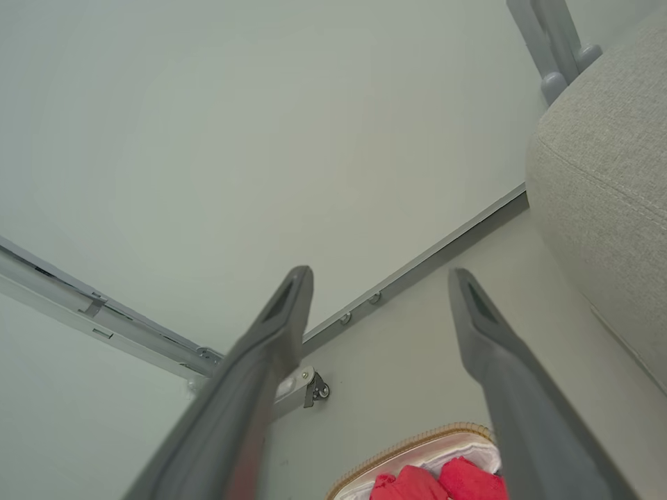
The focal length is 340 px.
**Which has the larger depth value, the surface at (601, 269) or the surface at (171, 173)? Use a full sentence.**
Given the surface at (601, 269) and the surface at (171, 173), the farther one from the lens is the surface at (171, 173).

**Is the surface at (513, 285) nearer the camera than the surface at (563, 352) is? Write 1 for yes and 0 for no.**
0

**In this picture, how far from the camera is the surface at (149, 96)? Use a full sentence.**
From the look of it, the surface at (149, 96) is 550 mm from the camera.

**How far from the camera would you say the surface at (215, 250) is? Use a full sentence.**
The camera is separated from the surface at (215, 250) by 727 mm.

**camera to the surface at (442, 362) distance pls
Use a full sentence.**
Relative to the camera, the surface at (442, 362) sits at a depth of 630 mm.

